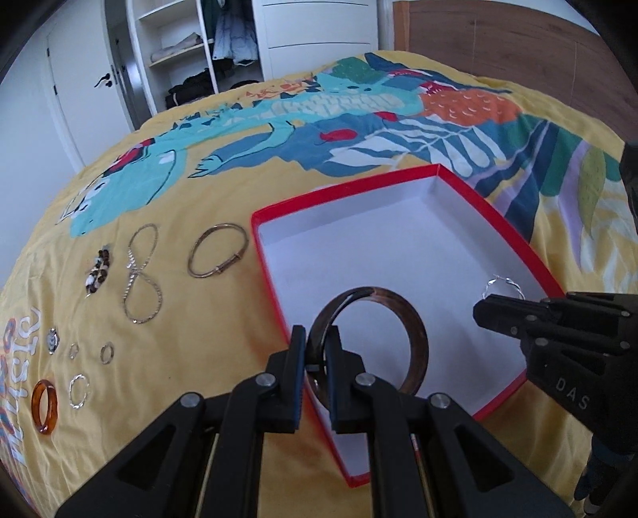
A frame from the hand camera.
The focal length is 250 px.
Relative to the camera, the spot at column 391, row 95 sits at a depth of 516 millimetres.
The spot at column 518, row 352 lies at a distance from the spot at column 277, row 465 of about 193 millimetres.
The spot at column 196, row 189 appears at a camera distance of 302 millimetres.
Along the camera's viewing axis, the spot at column 344, row 150 is 313 millimetres out.
Of the spot at column 518, row 352 and the spot at column 273, row 404, the camera is farther from the spot at column 518, row 352.
